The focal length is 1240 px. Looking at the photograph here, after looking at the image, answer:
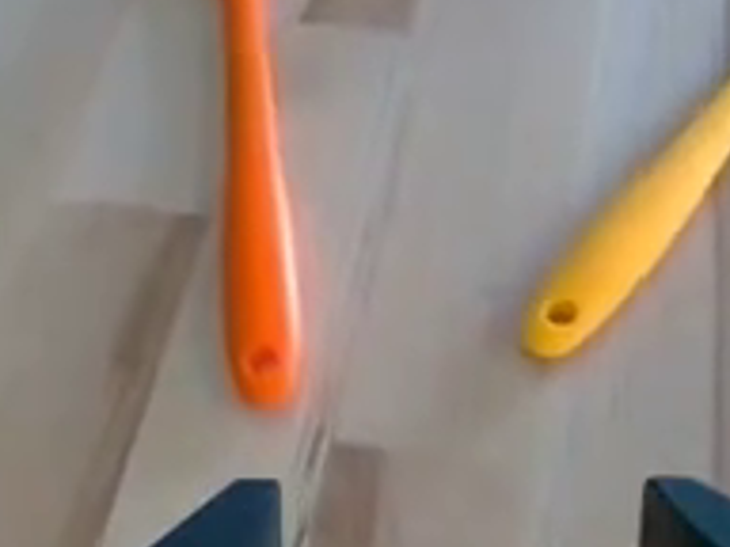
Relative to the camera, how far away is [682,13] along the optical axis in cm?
33.7

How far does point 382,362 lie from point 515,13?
11.7cm

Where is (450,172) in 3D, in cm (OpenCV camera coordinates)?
(2.2, -2.5, 31.2)

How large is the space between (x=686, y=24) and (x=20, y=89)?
0.602 feet

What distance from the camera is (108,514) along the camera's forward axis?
0.266 meters

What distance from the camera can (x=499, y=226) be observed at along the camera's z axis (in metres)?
0.301

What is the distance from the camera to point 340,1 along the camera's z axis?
35.0cm

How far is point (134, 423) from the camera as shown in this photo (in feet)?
0.913

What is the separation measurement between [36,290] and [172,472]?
64 millimetres

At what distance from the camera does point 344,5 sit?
350mm

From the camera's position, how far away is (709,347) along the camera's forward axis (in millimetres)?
277

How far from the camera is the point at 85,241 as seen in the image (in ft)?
1.016

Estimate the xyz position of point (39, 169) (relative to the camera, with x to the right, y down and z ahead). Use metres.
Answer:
(-0.086, -0.027, 0.324)

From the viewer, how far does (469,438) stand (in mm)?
269

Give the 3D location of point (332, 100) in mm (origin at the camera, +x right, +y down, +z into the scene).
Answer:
(-9, -46, 330)
